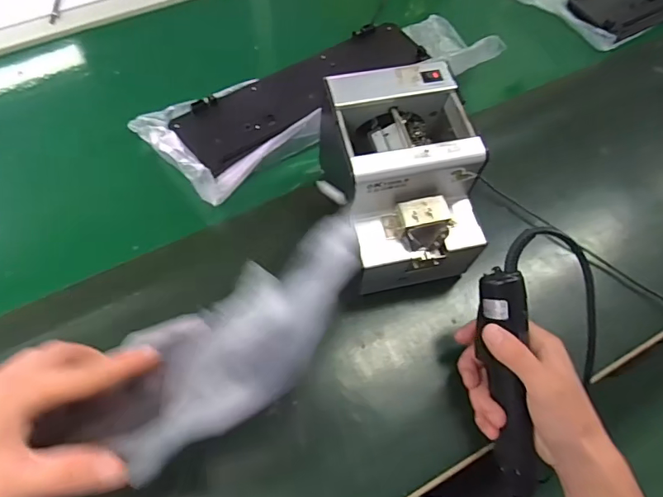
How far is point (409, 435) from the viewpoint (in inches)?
18.11

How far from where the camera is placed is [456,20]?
1.014 metres

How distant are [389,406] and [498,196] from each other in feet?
0.923

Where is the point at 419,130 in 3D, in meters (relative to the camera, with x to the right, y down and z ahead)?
(0.094, -0.127, 0.512)

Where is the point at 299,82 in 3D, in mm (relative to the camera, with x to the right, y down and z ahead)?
(-43, -223, 636)

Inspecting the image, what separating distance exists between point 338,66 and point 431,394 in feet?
1.436

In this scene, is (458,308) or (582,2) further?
(582,2)

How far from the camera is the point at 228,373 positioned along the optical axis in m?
0.272

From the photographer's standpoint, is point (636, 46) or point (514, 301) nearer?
point (514, 301)

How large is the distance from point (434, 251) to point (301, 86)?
12.11 inches

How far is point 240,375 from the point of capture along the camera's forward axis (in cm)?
27.8

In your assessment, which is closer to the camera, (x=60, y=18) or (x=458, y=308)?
(x=458, y=308)

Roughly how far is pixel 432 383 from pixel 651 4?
69.4 cm

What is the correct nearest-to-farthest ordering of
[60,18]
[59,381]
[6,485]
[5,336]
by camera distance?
[6,485] < [59,381] < [5,336] < [60,18]

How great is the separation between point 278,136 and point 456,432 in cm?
36.6

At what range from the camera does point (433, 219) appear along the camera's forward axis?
0.451 m

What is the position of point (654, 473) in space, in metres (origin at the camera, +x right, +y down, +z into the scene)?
(1.018, 0.709, 1.561)

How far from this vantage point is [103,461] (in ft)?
0.969

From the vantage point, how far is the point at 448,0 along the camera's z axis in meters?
1.007

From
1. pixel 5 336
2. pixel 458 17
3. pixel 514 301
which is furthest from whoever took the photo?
pixel 458 17

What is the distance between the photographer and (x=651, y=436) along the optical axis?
1.533m

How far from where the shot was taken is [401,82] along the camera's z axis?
46.2 cm

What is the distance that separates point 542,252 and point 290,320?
0.366 meters
